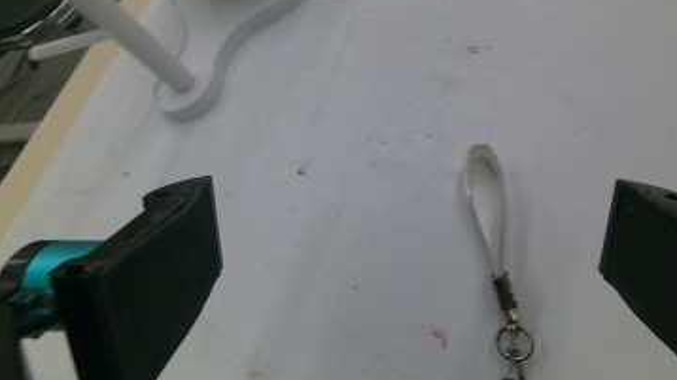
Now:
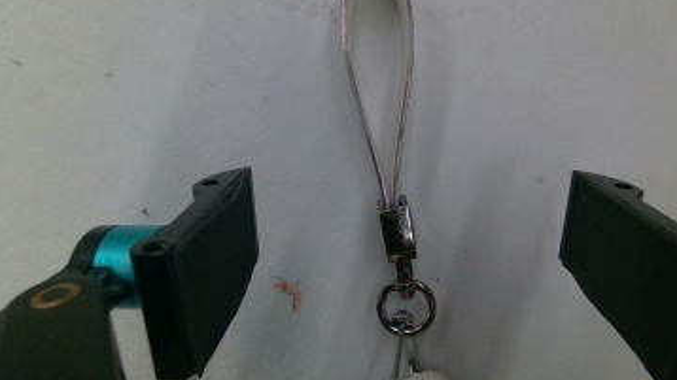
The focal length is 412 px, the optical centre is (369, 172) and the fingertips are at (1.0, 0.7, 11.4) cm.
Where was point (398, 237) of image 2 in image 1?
[505, 293]
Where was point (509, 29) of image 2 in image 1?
[562, 178]
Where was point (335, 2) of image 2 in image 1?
[459, 171]
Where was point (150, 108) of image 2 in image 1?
[360, 230]
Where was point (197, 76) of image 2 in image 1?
[385, 213]
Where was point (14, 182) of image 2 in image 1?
[287, 271]
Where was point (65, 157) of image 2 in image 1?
[314, 257]
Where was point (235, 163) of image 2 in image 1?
[406, 259]
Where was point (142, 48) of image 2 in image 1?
[357, 200]
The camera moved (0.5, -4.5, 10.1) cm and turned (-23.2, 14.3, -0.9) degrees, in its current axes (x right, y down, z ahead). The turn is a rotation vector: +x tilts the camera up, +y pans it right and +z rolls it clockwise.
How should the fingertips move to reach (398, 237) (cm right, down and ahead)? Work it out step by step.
Same point in image 1: (505, 293)
Lens distortion: small
With the camera's turn undone = (505, 293) rotated by (23.2, -14.3, 0.9) degrees = (393, 121)
Disparity in y = 121 - 237 = -116 px
Pixels from centre = 121 - 172 = -51 px
Depth = (focal length * move down - pixels from centre * move ahead) / disparity = (412 * (-4.5) - (-51) * 10.1) / (-116) = (-1854 - (-515.1)) / (-116) = -1338.9 / (-116) = 11.5 cm
Right of the camera = (x - centre x) * depth / focal length = (398 - 369) * 11.5 / 412 = 0.8 cm
Down from the camera = (y - centre y) * depth / focal length = (237 - 172) * 11.5 / 412 = 1.8 cm
From the fingertips = (right, down, depth) - fingertips = (0.8, 1.8, 11.5) - (1.0, 0.7, 11.4) = (-0.2, 1.1, 0.1) cm
If I closed now, would that point be between the fingertips? maybe
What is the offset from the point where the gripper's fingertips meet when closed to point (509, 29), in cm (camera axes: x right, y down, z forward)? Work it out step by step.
Same point in image 1: (562, 178)
Lens distortion: small
With the camera's turn undone = (562, 178) rotated by (23.2, -14.3, 0.9) degrees = (457, 11)
Disparity in x = 457 - 509 = -52 px
Pixels from centre = 457 - 369 = 88 px
Depth = (focal length * move right - pixels from centre * move ahead) / disparity = (412 * 0.5 - 88 * 10.1) / (-52) = (206 - 888.8) / (-52) = -682.8 / (-52) = 13.1 cm
Right of the camera = (x - centre x) * depth / focal length = (509 - 369) * 13.1 / 412 = 4.5 cm
Down from the camera = (y - centre y) * depth / focal length = (29 - 172) * 13.1 / 412 = -4.5 cm
From the fingertips = (right, down, depth) - fingertips = (4.5, -4.5, 13.1) - (1.0, 0.7, 11.4) = (3.5, -5.2, 1.7) cm
If I closed now, would that point be between the fingertips? no
